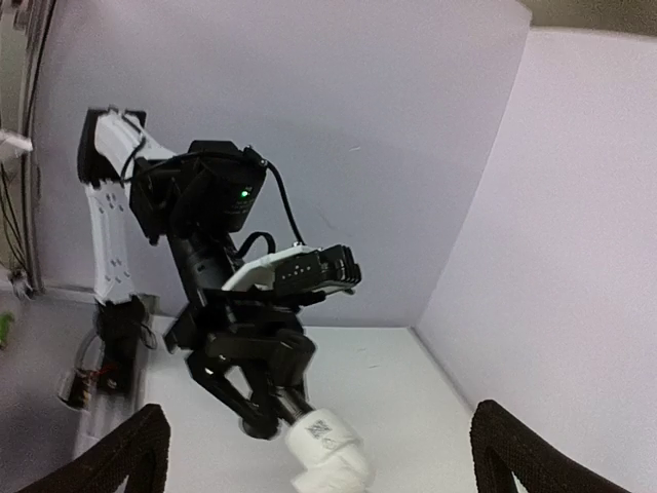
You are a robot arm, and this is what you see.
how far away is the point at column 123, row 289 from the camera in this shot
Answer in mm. 507 mm
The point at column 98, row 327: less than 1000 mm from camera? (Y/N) Y
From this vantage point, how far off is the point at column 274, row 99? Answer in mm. 643 mm
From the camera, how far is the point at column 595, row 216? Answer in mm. 557 mm
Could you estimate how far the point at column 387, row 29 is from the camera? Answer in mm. 628 mm
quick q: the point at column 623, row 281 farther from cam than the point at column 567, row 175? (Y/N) N
